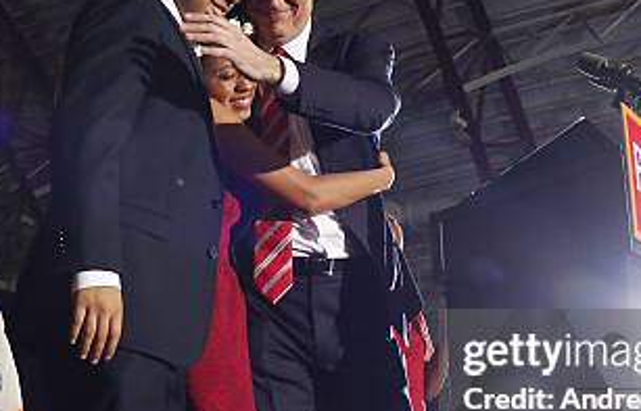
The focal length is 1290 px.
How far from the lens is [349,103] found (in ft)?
6.78

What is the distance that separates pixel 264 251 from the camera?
215 cm

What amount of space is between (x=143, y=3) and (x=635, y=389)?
1.52 m

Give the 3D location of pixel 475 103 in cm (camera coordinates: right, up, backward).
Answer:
(157, 104, -1309)

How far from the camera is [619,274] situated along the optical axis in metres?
2.86

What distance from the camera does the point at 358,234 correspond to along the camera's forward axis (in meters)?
2.19

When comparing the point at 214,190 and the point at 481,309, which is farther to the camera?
the point at 481,309

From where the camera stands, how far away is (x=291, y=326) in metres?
2.08

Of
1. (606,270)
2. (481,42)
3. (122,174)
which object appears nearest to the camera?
(122,174)

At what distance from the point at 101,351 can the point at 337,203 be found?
0.54 metres

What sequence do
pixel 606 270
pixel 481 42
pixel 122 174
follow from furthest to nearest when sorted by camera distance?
pixel 481 42, pixel 606 270, pixel 122 174

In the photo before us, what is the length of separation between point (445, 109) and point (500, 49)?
908 millimetres

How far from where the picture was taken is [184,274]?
1.86 meters

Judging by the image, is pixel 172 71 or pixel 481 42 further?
pixel 481 42

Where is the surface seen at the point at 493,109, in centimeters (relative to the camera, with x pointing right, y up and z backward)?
(179, 99, -1333)

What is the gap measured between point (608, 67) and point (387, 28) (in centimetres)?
844

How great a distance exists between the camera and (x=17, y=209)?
14667 mm

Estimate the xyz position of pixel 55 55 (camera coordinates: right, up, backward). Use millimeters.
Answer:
(-2798, 1585, -13632)

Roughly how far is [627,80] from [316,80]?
2634mm

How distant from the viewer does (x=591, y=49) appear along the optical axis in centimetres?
1219

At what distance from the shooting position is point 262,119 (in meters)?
2.21

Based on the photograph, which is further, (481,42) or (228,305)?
(481,42)

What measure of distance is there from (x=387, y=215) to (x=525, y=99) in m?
11.0
